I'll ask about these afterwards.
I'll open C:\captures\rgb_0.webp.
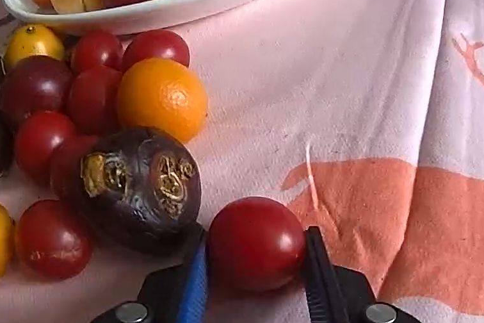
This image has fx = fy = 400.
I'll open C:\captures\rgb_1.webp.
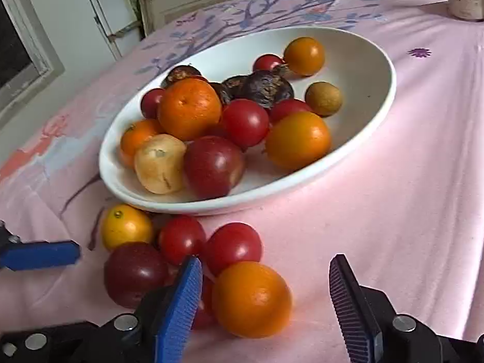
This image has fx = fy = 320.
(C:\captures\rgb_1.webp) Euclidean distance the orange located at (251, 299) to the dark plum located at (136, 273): 6.8 cm.
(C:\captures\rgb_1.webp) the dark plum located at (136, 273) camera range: 15.4 cm.
